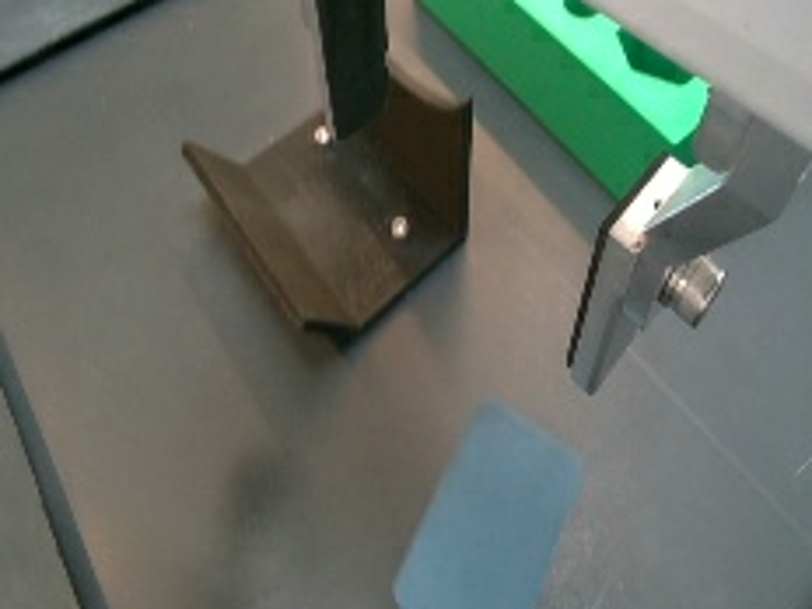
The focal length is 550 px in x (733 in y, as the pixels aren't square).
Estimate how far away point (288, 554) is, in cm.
23.7
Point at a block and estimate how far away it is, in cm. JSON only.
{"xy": [470, 579], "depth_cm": 13.6}
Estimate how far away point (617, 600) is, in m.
0.23
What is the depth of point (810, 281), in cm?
29.9
